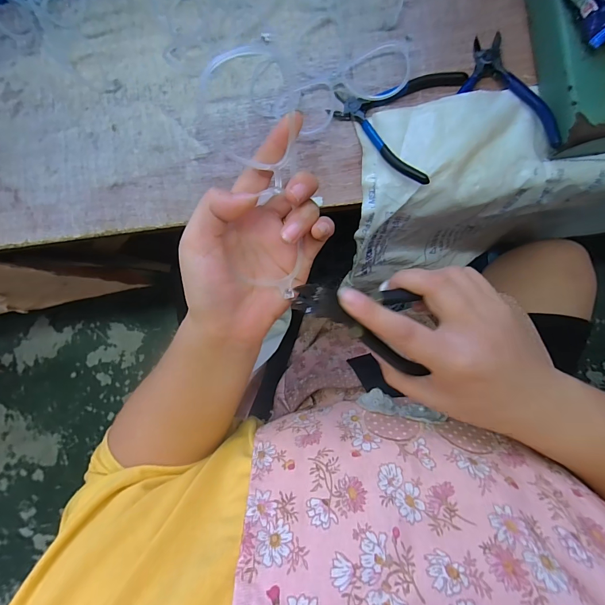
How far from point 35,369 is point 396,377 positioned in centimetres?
139.0

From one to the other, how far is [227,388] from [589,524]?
0.234 metres

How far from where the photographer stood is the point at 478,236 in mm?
526

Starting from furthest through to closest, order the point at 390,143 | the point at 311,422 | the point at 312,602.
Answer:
the point at 390,143 > the point at 311,422 > the point at 312,602

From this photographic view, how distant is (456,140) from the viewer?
0.947 feet

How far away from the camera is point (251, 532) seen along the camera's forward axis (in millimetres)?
197

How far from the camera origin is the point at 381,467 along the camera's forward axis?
0.227 m

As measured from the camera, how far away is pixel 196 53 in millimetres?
337

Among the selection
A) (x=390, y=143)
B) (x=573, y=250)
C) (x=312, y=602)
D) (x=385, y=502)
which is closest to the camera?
(x=312, y=602)

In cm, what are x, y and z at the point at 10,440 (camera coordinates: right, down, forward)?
(-100.1, 46.3, 123.1)

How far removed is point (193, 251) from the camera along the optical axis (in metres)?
0.194

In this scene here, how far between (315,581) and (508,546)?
0.335ft

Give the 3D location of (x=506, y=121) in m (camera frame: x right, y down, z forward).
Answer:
(0.183, -0.163, 0.287)

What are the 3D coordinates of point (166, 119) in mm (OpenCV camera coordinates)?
(-143, -196, 349)

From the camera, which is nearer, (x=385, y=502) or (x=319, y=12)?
(x=385, y=502)

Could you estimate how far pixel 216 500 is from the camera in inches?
9.41

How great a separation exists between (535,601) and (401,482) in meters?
0.076

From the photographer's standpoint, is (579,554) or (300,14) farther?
(300,14)

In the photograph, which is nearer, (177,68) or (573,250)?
(177,68)

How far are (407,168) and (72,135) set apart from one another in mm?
361

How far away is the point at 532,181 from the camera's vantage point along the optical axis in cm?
29.6

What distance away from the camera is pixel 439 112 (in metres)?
0.295

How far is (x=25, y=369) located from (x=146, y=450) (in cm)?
125.9
